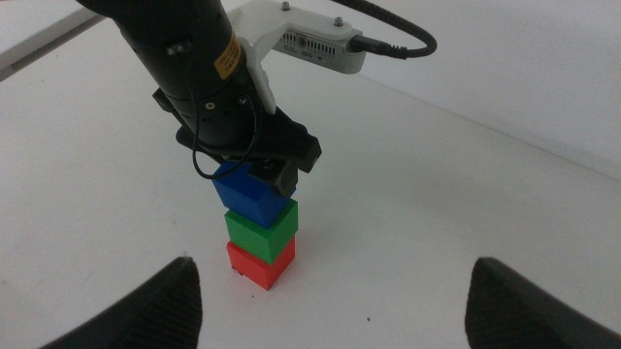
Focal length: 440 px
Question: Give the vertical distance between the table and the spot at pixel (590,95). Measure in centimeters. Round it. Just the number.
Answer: 11

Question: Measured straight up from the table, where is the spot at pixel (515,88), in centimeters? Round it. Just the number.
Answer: 8

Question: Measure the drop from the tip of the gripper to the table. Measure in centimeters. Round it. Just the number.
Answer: 32

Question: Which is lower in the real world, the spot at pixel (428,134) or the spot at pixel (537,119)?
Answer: spot at pixel (428,134)

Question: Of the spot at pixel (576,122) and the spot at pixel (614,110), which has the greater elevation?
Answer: spot at pixel (614,110)

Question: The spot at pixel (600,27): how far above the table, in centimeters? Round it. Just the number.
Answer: 19

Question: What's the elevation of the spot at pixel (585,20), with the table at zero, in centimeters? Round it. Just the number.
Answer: 19

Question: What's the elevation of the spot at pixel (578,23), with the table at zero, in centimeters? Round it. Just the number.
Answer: 19

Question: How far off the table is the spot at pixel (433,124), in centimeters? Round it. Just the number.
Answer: 0

